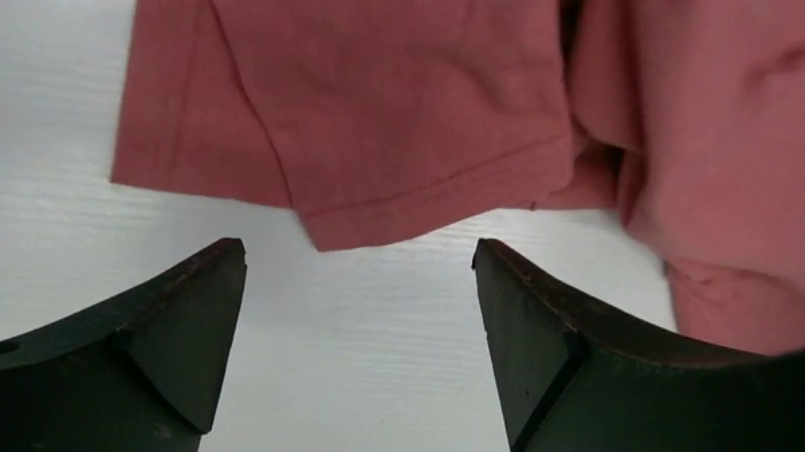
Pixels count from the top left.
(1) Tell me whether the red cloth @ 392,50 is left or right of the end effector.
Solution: right
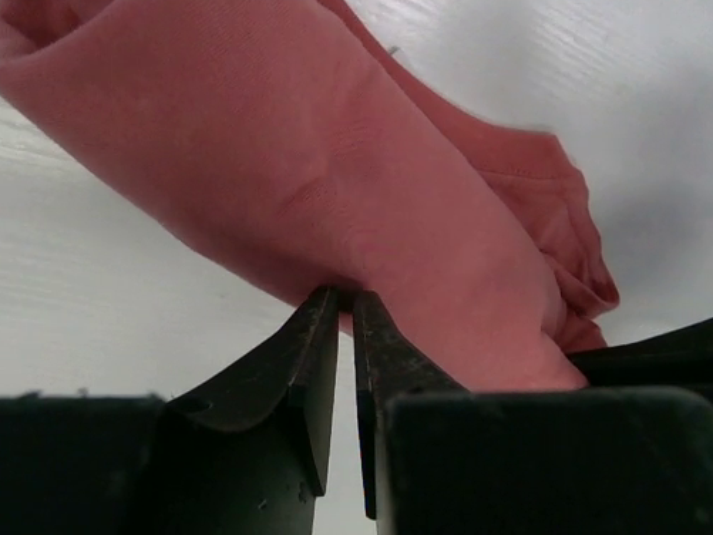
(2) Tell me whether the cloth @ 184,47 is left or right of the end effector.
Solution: left
